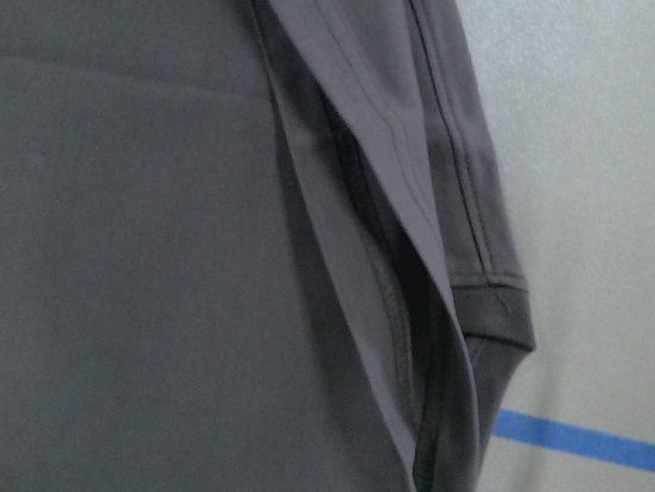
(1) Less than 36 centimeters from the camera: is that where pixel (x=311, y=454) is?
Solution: yep
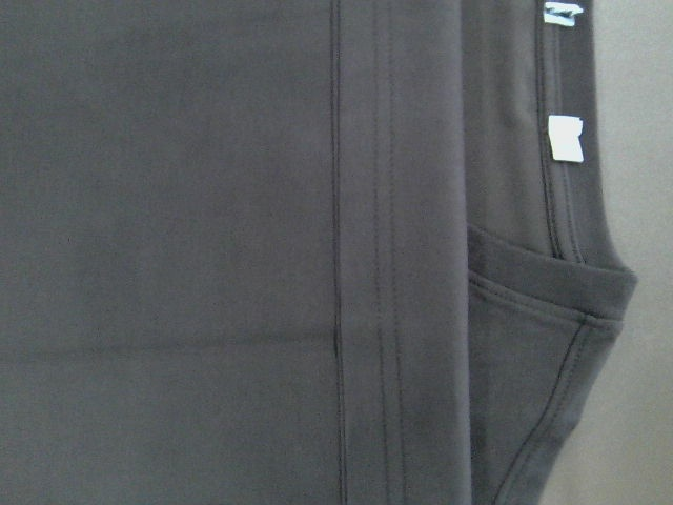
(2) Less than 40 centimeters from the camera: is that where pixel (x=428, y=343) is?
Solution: yep
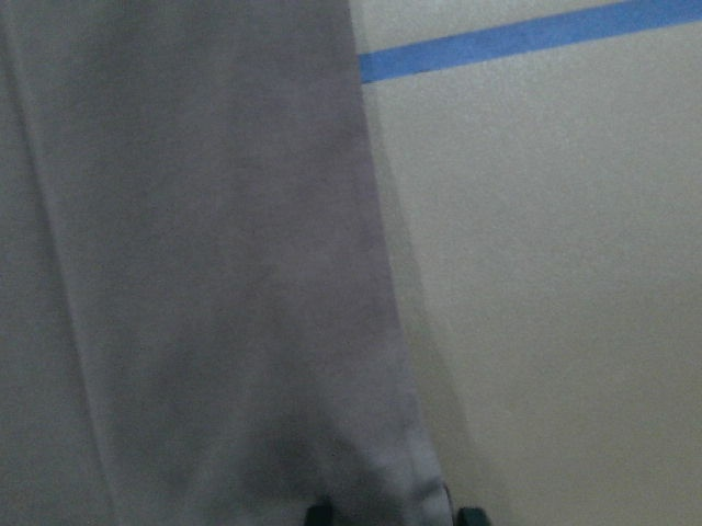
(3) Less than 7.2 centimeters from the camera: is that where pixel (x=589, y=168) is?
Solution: nope
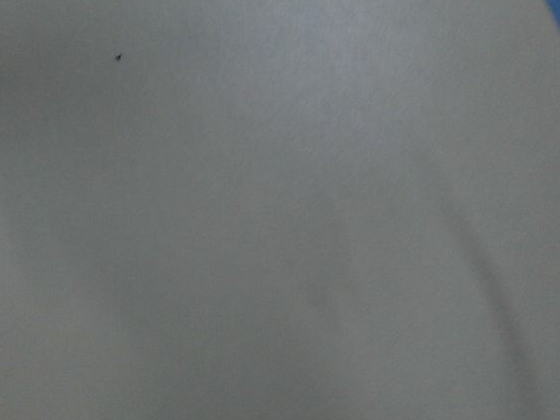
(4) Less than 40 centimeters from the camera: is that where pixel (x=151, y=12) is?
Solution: yep
